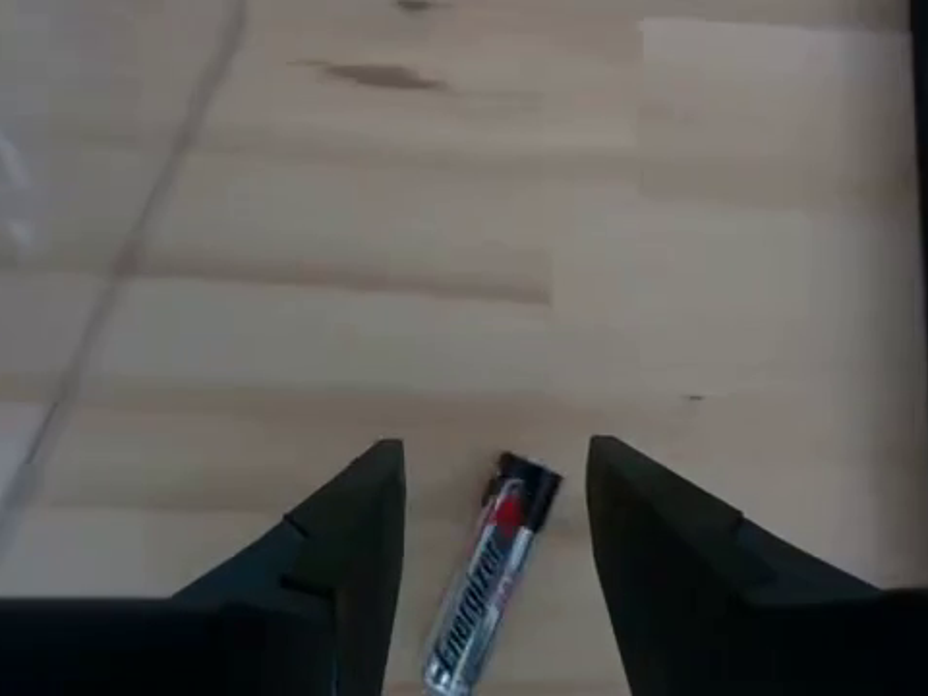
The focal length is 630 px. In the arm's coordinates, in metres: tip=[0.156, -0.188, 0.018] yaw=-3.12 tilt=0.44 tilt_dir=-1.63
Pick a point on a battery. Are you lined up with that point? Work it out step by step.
Battery: pixel (521, 493)
Going straight down, the gripper lands at: (467, 446)
Error right in the picture ≈ 0.011 m
Error up in the picture ≈ -0.010 m
Picture right, in the arm's axes = (cos(yaw), sin(yaw)) = (cos(-3.12), sin(-3.12)) = (-1.000, -0.022)
Picture up, in the arm's axes = (-sin(yaw), cos(yaw)) = (0.022, -1.000)
Move = error right * picture right + error up * picture up = 0.011 * (-1.000, -0.022) + (-0.010) * (0.022, -1.000) = (-0.011, 0.010) m
New position = tip + move = (0.156, -0.188) + (-0.011, 0.010) = (0.145, -0.178) m
Distance to move = sqrt((-0.011)^2 + 0.010^2) = 0.015 m
Lined up (within 0.02 m)? 0.015 < 0.02, so yes
